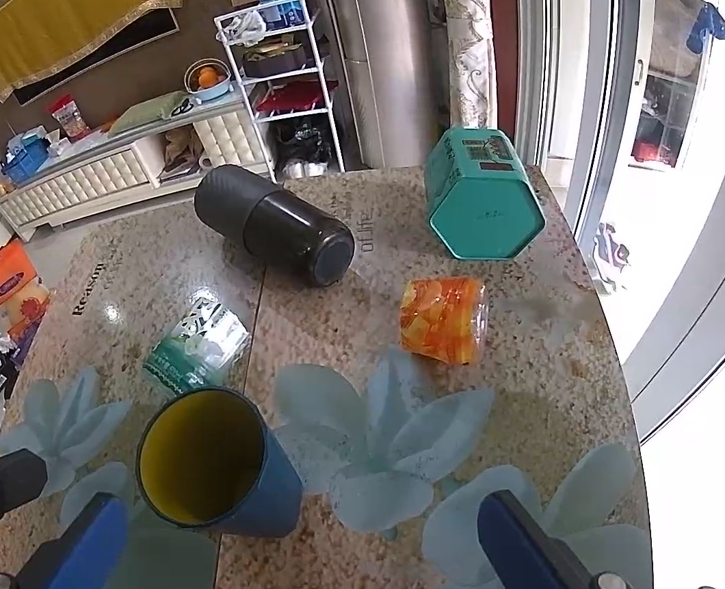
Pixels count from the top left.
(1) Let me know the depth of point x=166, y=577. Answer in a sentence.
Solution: I'd estimate 0.238 m.
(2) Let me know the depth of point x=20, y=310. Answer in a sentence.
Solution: I'd estimate 0.815 m.
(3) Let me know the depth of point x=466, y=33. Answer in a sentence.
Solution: I'd estimate 1.188 m.
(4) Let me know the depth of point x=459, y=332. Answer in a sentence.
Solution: I'd estimate 0.289 m.
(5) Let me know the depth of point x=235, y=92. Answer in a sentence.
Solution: I'd estimate 1.658 m.
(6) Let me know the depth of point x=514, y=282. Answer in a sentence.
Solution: I'd estimate 0.384 m.
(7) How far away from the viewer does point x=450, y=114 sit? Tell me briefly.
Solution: 1.606 m.
